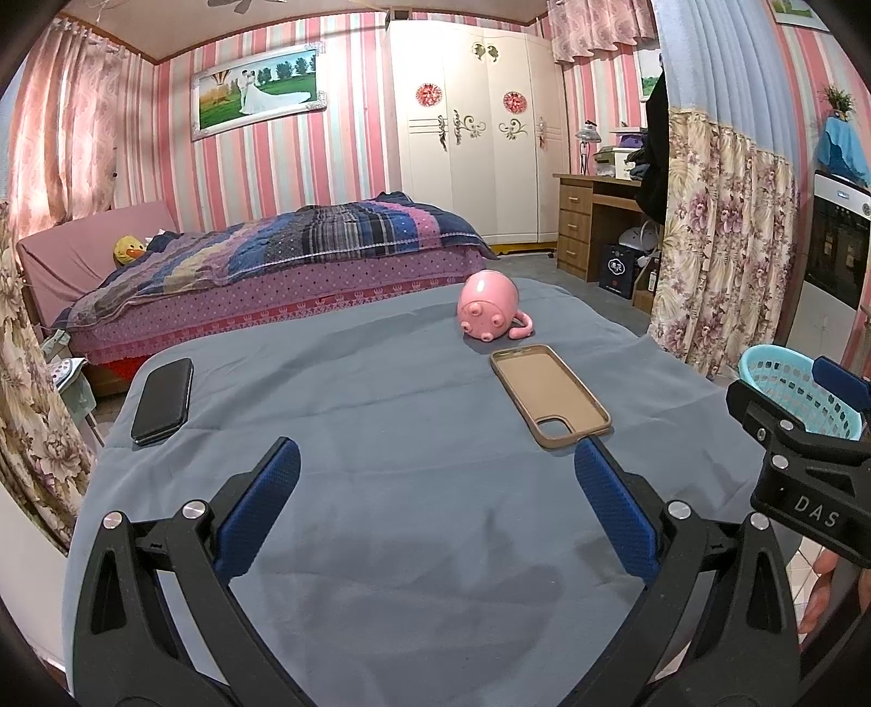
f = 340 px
Question: To move the black phone closer to the middle of the picture, which way would it have to go, left or right?
Answer: right

Question: Sweeping the black phone closer to the pink pig-shaped mug: fingers go on which side of the black phone, right or left, in the camera view?
Answer: left

